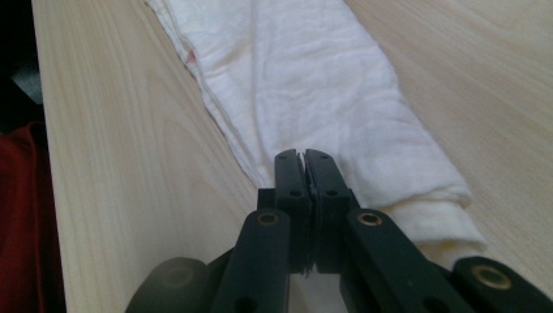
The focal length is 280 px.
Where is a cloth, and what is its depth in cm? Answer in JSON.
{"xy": [284, 60], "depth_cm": 14.1}
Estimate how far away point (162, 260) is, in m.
0.12
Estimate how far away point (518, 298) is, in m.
0.05
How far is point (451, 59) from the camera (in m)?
0.13
